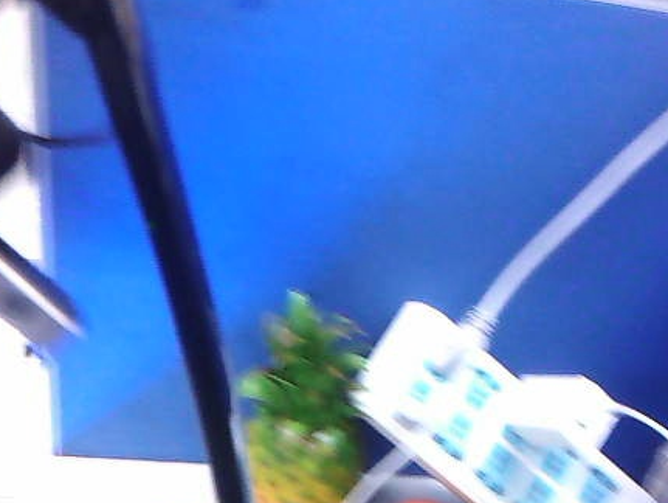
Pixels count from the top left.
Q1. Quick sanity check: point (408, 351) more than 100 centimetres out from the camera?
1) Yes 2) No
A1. 2

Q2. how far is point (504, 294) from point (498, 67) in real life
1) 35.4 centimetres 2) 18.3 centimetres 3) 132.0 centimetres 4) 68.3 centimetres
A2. 2

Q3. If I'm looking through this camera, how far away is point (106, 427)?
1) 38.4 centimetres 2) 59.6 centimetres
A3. 2

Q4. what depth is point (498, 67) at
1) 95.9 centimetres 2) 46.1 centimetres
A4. 2

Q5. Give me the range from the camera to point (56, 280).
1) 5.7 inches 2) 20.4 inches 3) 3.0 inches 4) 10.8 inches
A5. 2

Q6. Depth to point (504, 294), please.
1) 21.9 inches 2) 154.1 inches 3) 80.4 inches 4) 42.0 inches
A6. 1

